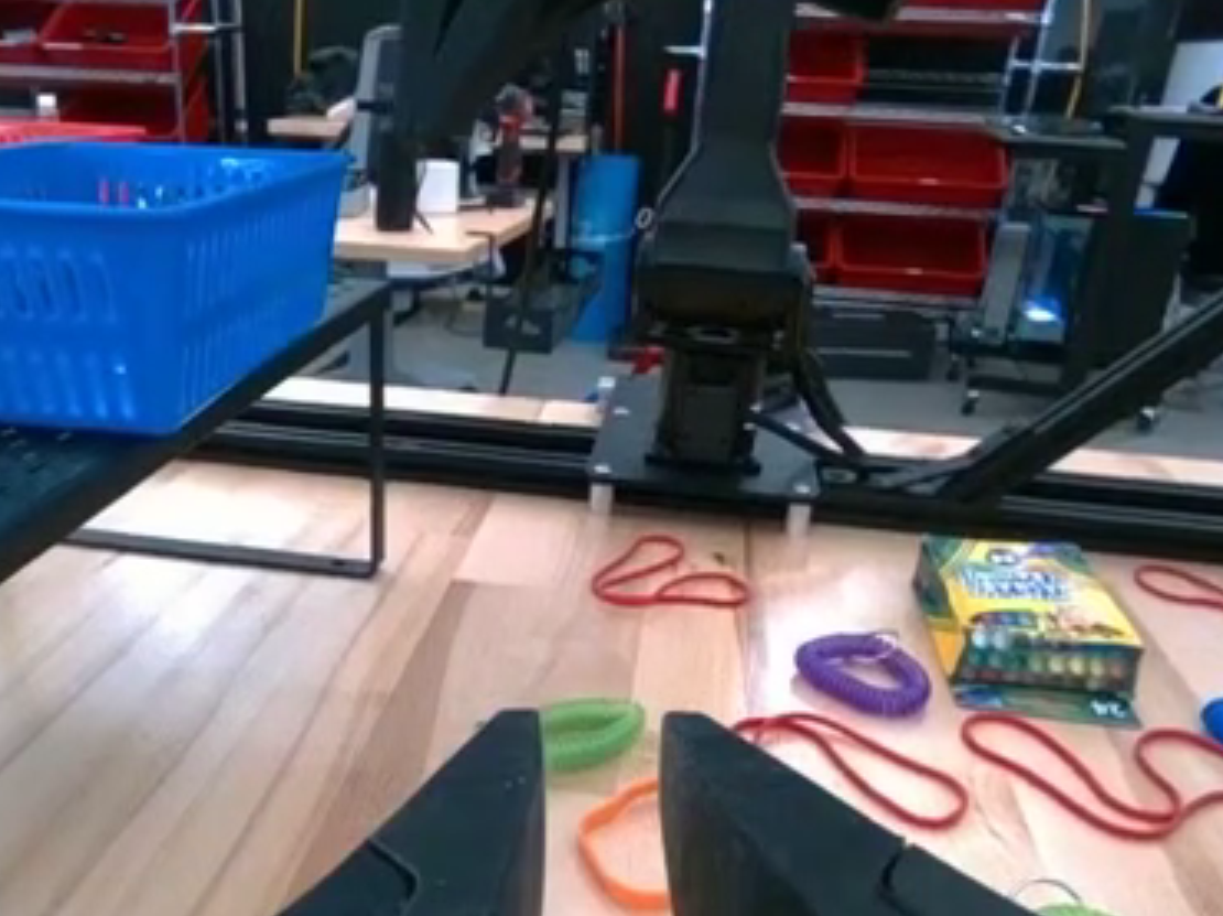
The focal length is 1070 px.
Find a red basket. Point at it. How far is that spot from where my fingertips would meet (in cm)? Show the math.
Where the fingertips would meet: at (607, 768), depth: about 11.0 cm
Red basket: at (920, 163), depth: about 385.3 cm
Ahead = object depth - fingertip depth = 385.3 - 11.0 = 374.3 cm
Right of the fingertips: about 148.4 cm
Down from the fingertips: about -153.2 cm
Distance = sqrt(ahead^2 + right^2 + down^2) = sqrt(374.3^2 + 148.4^2 + (-153.2)^2) = 430.8 cm
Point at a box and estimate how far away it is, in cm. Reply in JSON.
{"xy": [1039, 643], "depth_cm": 43.0}
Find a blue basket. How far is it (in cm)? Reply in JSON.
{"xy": [54, 286], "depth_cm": 24.2}
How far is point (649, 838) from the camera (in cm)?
34.8
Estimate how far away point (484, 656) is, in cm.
44.9
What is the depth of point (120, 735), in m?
0.389
